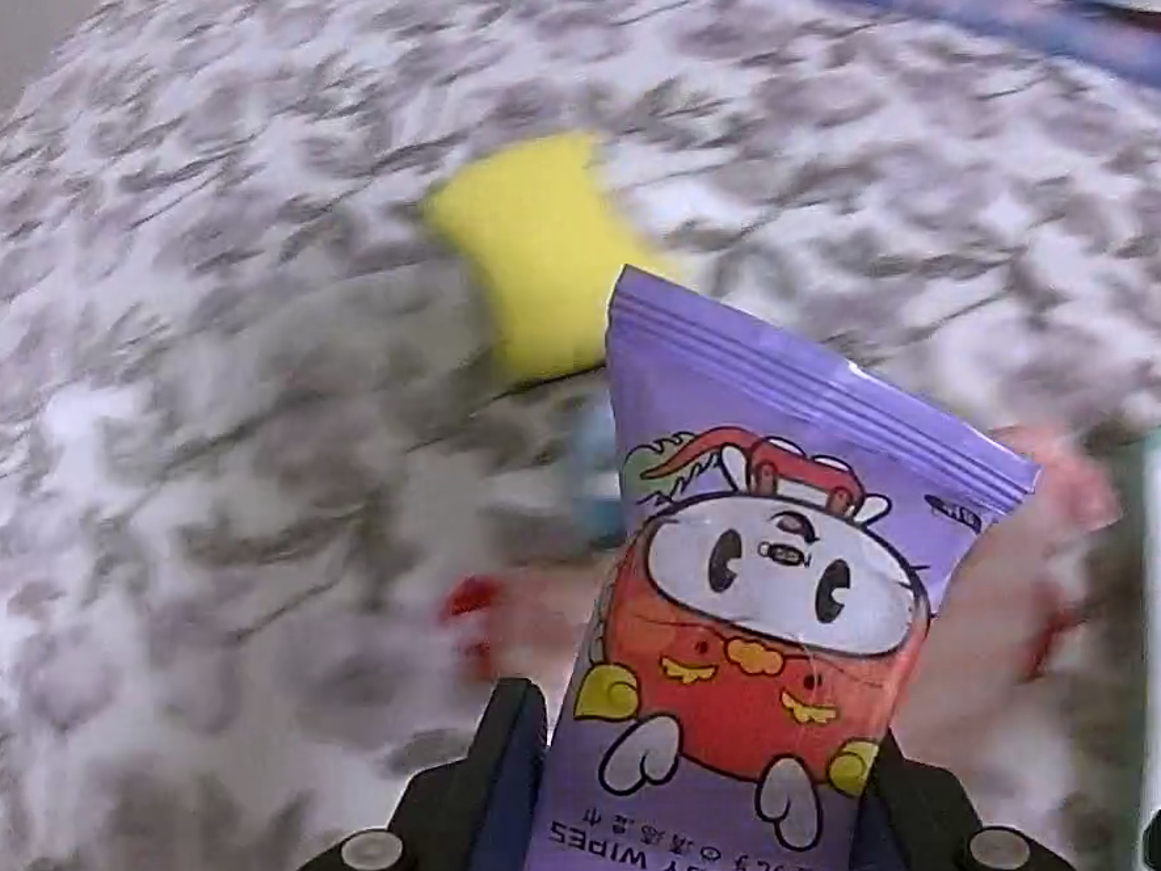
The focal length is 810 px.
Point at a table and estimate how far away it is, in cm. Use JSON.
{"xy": [152, 405], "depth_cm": 32.1}
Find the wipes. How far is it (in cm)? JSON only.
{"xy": [758, 630], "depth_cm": 9.8}
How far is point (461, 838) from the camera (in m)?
0.079
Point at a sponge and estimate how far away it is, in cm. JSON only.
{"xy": [534, 247], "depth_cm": 30.2}
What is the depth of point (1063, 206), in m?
0.356
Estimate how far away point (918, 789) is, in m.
0.092
